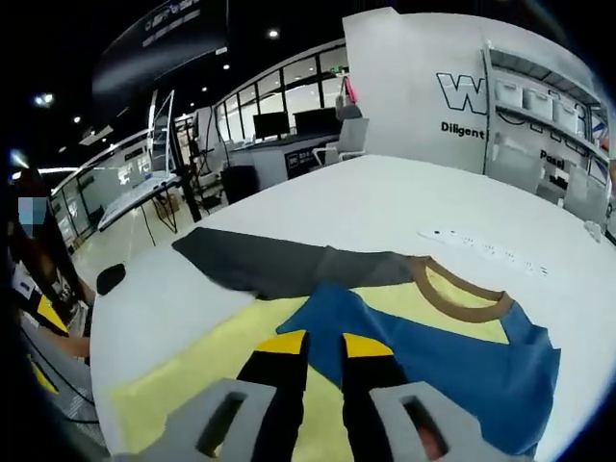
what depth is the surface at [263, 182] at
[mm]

In camera coordinates, the surface at [263, 182] has a depth of 2287 mm.

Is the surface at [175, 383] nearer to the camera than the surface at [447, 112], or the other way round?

Checking the surface at [447, 112] against the surface at [175, 383], the one with less depth is the surface at [175, 383].

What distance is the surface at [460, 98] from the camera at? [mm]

From the look of it, the surface at [460, 98] is 1413 mm from the camera.

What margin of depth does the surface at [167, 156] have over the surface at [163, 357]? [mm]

Taking the surface at [163, 357] as the reference, the surface at [167, 156] is farther away by 234 mm.

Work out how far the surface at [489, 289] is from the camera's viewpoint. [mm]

From the lens, the surface at [489, 289] is about 185 mm away.

